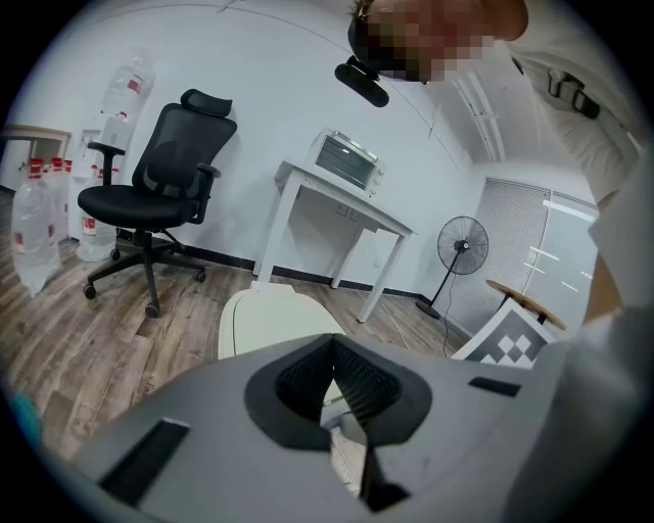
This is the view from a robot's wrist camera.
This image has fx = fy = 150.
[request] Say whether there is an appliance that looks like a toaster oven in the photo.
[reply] Yes, there is.
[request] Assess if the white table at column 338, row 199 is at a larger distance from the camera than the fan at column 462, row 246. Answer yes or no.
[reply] No
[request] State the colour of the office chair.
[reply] Black
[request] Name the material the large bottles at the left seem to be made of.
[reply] Clear plastic
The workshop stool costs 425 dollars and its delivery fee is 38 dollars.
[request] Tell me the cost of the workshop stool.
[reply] The workshop stool costs 425 dollars.
